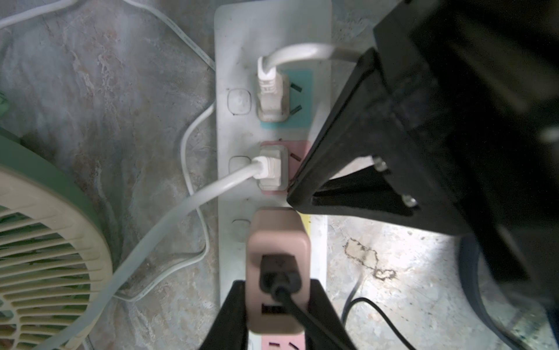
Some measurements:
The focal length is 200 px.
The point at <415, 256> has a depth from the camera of 6.0 in.
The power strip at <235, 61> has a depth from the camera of 5.1 in.
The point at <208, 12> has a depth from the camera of 6.2 in.
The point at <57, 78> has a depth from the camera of 7.2 in.
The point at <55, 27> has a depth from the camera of 7.1 in.
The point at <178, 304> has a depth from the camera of 7.2 in.
